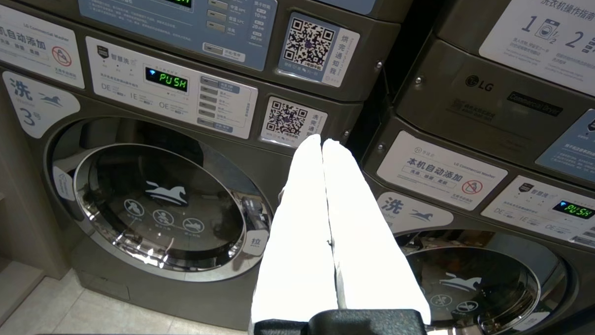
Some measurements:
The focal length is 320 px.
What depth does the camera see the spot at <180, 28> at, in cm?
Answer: About 46.9 cm from the camera.
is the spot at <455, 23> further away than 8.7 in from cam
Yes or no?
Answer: Yes
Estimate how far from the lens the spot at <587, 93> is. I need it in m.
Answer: Roughly 0.448 m.
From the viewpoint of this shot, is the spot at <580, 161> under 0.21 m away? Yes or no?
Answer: No
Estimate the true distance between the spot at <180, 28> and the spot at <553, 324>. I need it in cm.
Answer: Best guess: 112.0 cm.
